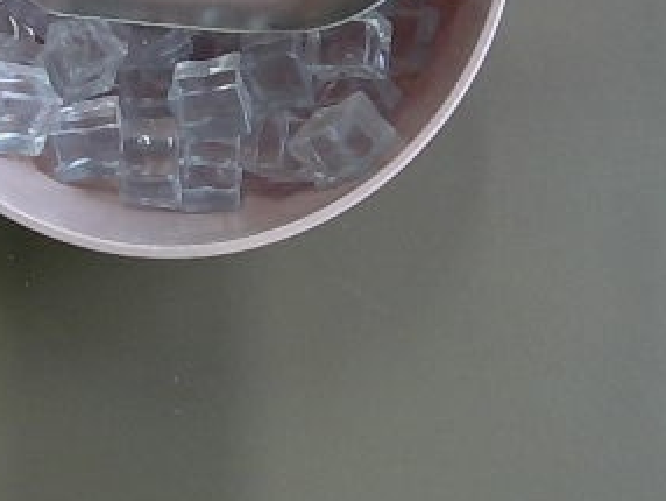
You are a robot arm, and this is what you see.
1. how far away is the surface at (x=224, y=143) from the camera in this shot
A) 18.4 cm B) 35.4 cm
B
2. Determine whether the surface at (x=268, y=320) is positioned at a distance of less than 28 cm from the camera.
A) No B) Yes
A
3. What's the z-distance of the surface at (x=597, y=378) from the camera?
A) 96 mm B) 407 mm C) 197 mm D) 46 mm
B
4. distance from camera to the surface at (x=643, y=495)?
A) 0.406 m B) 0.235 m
A
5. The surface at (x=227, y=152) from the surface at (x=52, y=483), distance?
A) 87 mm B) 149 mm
B
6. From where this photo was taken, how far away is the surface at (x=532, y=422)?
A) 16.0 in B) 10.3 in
A
